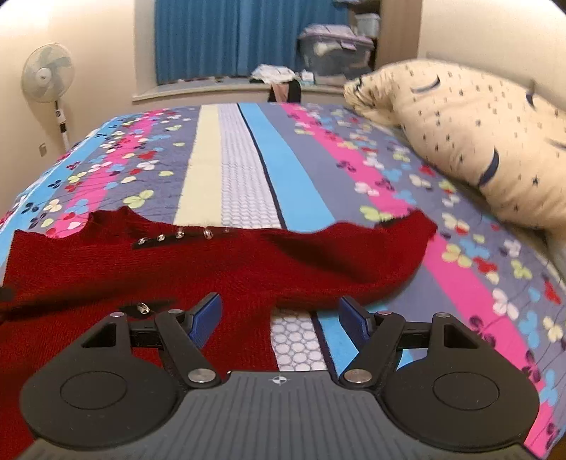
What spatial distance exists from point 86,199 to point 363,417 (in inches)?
27.57

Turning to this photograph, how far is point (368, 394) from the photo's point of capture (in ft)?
0.16

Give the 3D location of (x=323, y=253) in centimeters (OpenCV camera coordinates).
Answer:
(6.0, 2.3, 36.3)

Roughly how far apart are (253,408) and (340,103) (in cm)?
216.6

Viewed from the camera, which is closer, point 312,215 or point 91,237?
point 91,237

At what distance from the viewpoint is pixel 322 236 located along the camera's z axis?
0.36 m

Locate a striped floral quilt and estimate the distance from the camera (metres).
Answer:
(293, 177), 0.635 metres

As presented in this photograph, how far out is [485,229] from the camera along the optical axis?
1.714 ft

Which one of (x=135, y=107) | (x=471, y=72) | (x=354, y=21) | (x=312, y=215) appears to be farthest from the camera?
(x=354, y=21)

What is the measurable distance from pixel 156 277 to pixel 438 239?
517mm

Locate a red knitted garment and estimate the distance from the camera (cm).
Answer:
(212, 269), 34.4 cm

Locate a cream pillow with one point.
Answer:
[470,134]

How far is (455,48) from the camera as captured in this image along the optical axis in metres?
1.21

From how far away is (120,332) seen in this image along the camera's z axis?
7.3cm

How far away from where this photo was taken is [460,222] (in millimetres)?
541

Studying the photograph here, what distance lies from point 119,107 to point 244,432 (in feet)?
7.10

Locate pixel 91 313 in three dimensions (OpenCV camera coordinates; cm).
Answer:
(-24.8, 10.1, 27.4)

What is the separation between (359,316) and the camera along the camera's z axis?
0.10 m

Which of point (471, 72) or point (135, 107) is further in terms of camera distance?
point (135, 107)

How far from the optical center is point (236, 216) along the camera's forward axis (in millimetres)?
490
